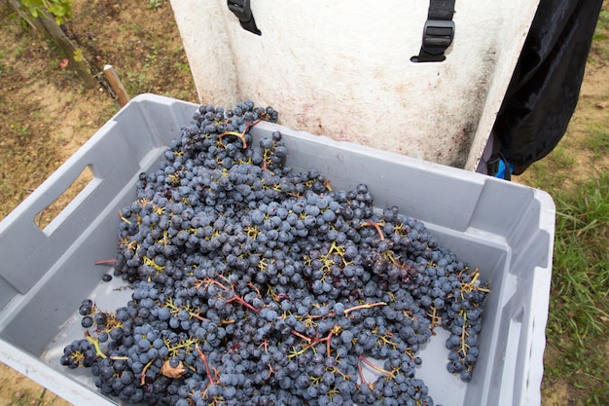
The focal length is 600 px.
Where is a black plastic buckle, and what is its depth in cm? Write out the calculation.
Pixel: (435, 41)
Opposite edges: (423, 61), (447, 19)
Size in pixels = sqrt((447 - 423)^2 + (61 - 19)^2) = 48 px
Real size: about 5.7 cm
Distance = focal length * real size / size in pixels = 600 * 5.7 / 48 = 71.2 cm
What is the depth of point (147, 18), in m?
1.753
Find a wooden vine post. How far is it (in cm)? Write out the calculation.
Pixel: (116, 85)
Opposite edges: (106, 65), (125, 103)
Size in pixels = sqrt((125 - 106)^2 + (103 - 65)^2) = 42 px
Real size: about 9.6 cm
Distance = focal length * real size / size in pixels = 600 * 9.6 / 42 = 137.1 cm
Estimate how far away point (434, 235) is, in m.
0.886
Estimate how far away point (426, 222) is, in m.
0.885
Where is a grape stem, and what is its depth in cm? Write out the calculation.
Pixel: (233, 294)
Opposite edges: (203, 279), (259, 312)
Size in pixels = sqrt((259 - 203)^2 + (312 - 279)^2) = 65 px
Real size: about 8.2 cm
Distance = focal length * real size / size in pixels = 600 * 8.2 / 65 = 75.7 cm
